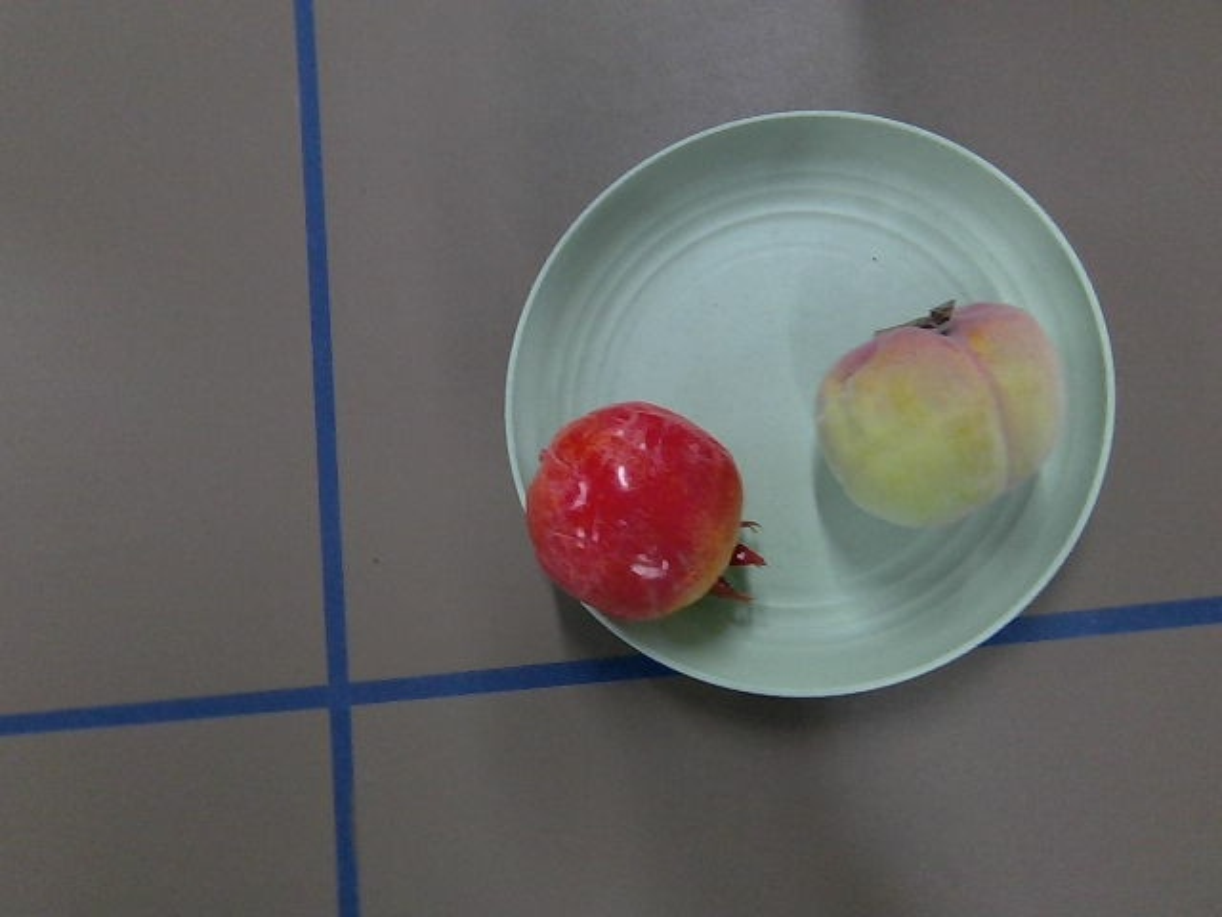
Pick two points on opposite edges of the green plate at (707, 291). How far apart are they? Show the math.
Physical span: about 22.6 cm
Edges: (661, 153), (967, 651)
Apparent span = sqrt((967 - 661)^2 + (651 - 153)^2) = 584 px
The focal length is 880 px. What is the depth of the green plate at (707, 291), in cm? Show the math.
Depth = focal length * physical span / apparent span = 880 * 22.6 / 584 = 34.1 cm
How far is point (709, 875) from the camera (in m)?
0.358
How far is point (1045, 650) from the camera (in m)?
0.343
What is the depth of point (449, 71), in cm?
41.4
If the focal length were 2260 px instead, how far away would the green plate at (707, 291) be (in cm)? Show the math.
Depth = focal length * physical span / apparent span = 2260 * 22.6 / 584 = 87.5 cm
